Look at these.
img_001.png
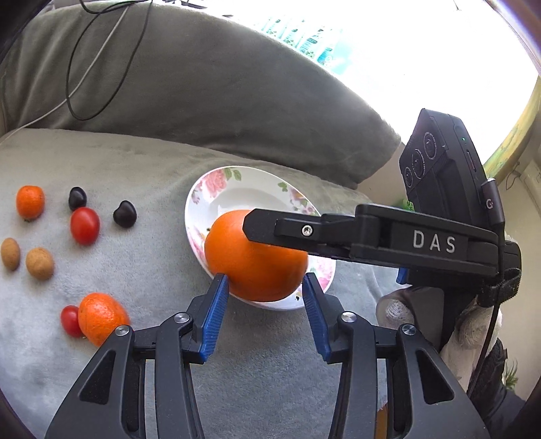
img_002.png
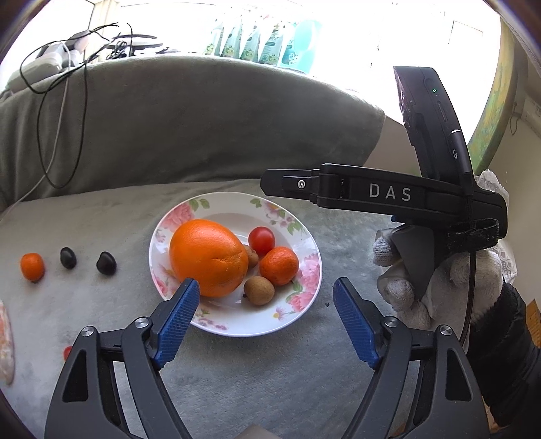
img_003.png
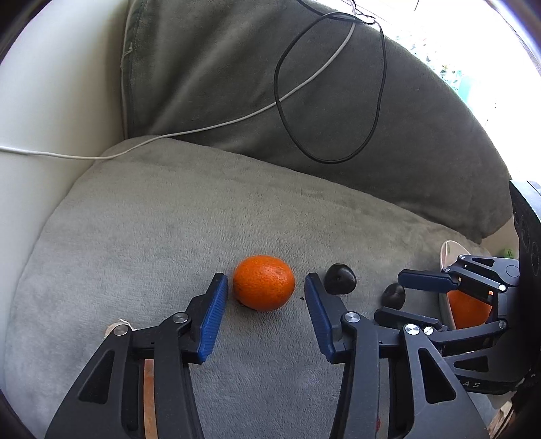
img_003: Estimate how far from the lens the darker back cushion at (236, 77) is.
About 16.6 cm from the camera.
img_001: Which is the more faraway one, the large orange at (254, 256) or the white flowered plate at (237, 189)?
I think the white flowered plate.
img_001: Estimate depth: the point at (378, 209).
It's roughly 6.3 cm from the lens.
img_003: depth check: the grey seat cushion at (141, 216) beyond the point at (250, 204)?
No.
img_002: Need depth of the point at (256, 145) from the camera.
Maybe 33.1 cm.
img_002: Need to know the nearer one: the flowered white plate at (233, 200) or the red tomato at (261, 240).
The red tomato is closest.
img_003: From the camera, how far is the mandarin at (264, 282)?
10.8 cm, roughly.
